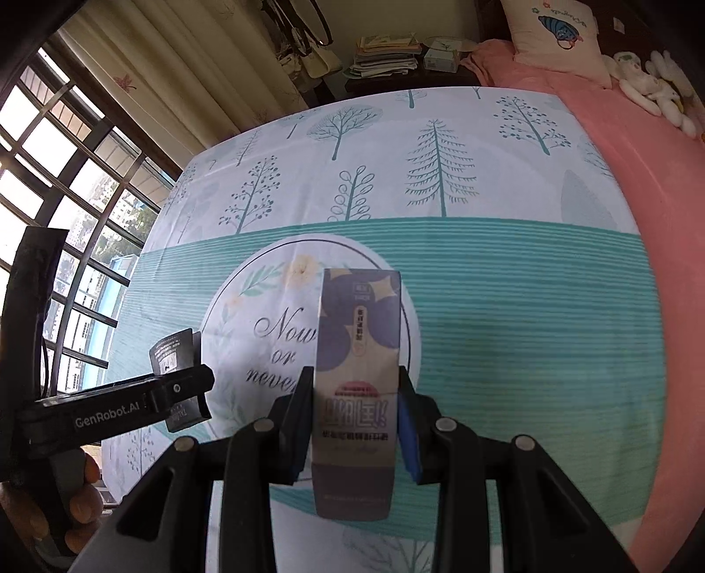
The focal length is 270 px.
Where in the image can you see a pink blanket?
(651, 176)

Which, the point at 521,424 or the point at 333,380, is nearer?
the point at 333,380

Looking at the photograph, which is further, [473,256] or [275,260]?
[275,260]

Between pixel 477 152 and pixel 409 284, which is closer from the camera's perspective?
pixel 409 284

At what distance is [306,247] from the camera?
22.8 cm

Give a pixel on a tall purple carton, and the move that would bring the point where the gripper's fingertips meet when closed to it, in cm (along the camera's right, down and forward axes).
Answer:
(358,383), offset (0.1, -0.6, -2.9)

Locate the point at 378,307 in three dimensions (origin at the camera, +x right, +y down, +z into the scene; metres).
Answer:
(0.010, 0.002, 0.111)

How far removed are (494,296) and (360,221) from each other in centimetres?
12.3

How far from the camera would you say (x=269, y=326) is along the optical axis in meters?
0.211

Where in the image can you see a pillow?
[555,31]

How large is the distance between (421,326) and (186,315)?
24.2 cm

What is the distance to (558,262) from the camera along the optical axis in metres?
0.153

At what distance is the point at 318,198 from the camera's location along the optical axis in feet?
0.809

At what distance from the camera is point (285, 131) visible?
12.92 inches

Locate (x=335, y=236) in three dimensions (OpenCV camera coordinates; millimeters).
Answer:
(-16, -56, 222)

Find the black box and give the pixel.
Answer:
(172, 352)

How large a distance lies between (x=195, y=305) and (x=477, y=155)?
323 mm

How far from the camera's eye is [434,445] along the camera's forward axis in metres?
0.070

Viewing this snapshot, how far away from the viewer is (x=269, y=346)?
8.05 inches

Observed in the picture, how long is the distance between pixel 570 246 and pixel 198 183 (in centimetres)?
49.9

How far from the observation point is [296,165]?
281 millimetres
